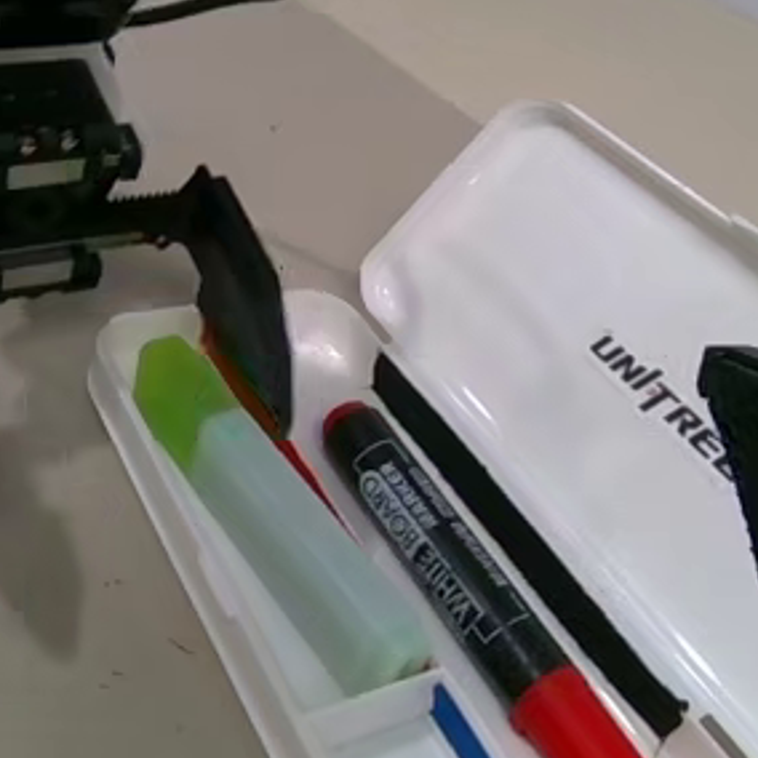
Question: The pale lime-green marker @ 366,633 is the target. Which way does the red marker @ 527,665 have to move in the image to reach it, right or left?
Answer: Left

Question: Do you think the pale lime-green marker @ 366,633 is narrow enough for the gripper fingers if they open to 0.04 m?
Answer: Yes

